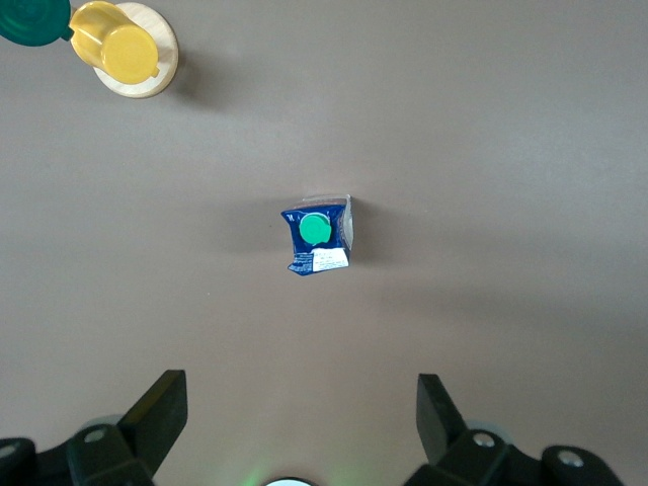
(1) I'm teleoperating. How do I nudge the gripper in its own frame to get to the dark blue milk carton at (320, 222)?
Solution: right by 3 mm, up by 67 mm and forward by 248 mm
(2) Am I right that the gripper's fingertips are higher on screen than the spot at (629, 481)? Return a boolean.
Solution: true
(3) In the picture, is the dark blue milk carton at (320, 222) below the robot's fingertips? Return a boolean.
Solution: false
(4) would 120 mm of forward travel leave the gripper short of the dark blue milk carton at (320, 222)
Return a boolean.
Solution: true
